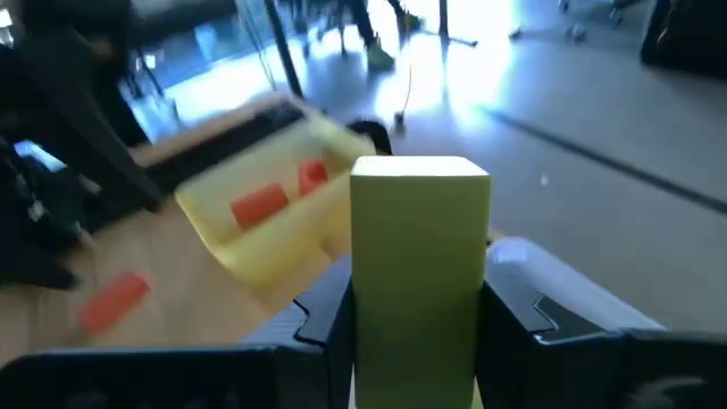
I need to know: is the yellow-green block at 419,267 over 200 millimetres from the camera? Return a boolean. False
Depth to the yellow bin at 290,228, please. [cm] 35.3
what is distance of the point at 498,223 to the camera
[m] 1.460
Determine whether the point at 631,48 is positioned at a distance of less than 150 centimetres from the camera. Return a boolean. False
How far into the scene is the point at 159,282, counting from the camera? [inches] 15.3
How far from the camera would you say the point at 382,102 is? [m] 2.275
